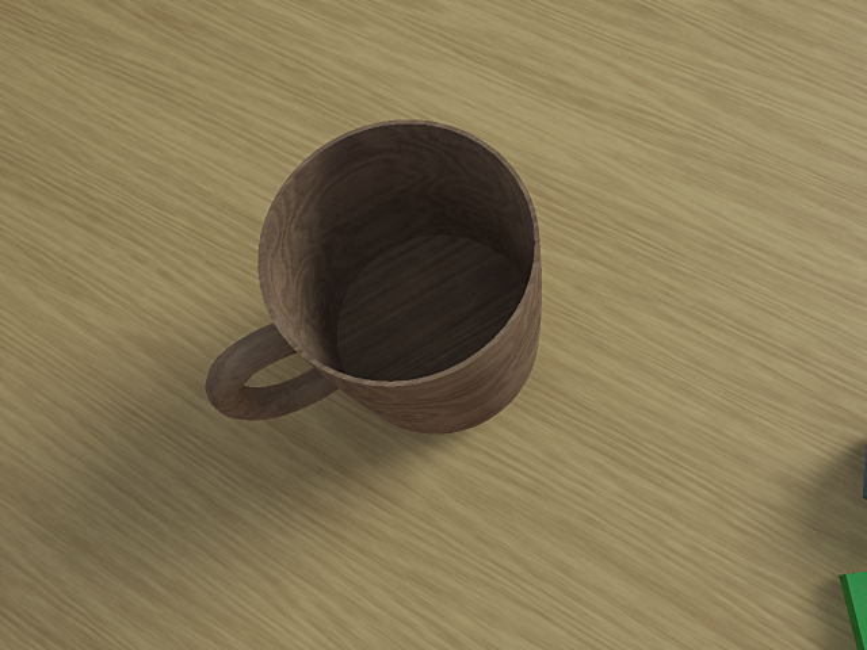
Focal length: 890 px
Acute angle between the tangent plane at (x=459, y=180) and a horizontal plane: 89 degrees
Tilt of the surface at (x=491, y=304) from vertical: 90 degrees
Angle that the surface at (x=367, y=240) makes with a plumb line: 3 degrees
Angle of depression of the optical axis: 71 degrees
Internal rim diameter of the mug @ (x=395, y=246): 6.9 centimeters
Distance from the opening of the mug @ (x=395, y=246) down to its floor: 7.1 centimeters
